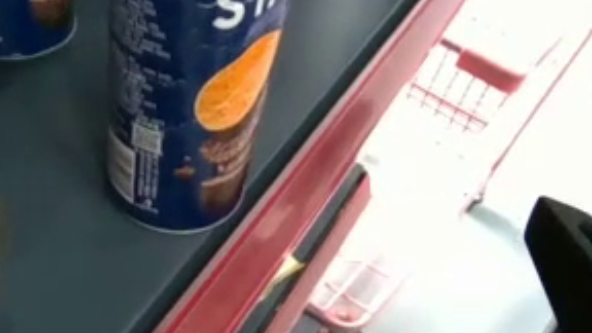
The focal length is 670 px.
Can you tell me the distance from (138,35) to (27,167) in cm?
12.2

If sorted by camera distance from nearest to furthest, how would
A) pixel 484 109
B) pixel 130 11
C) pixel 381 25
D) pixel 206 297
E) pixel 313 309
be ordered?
pixel 130 11
pixel 206 297
pixel 381 25
pixel 484 109
pixel 313 309

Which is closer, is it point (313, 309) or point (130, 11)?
point (130, 11)

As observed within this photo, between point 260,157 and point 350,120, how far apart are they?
75 millimetres

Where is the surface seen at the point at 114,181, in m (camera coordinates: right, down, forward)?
(-0.084, 0.007, 0.304)

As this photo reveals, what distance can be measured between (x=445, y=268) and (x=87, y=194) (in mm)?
1387

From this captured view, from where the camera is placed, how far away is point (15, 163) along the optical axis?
321mm

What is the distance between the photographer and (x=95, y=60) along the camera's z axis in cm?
38.2

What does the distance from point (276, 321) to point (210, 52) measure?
0.595m

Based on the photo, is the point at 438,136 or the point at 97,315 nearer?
the point at 97,315

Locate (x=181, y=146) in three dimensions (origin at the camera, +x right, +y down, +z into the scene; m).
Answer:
(-0.047, -0.007, 0.272)

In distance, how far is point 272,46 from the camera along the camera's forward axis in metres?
0.263

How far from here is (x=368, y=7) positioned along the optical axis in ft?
1.536

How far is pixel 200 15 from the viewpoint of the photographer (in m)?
0.227

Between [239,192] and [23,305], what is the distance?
0.363 ft

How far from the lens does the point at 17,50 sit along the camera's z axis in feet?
1.185

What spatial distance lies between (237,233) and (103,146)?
0.276ft

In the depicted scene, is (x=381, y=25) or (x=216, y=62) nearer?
(x=216, y=62)

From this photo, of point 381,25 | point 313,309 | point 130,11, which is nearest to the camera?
point 130,11

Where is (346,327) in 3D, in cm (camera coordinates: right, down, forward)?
(9.4, 31.1, 128.4)

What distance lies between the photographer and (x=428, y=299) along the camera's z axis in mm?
1544

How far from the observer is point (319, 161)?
0.381m

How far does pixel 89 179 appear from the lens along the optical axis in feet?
1.061
